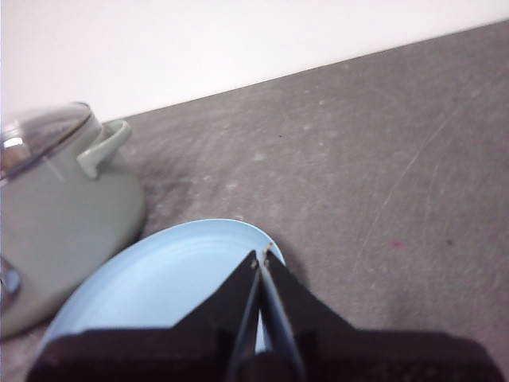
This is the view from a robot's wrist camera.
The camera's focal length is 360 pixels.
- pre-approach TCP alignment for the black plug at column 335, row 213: not in view
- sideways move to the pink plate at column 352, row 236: no pink plate in view
- gripper translation to the plate at column 166, row 278: 8.5cm to the left, then 12.1cm down, then 16.1cm forward
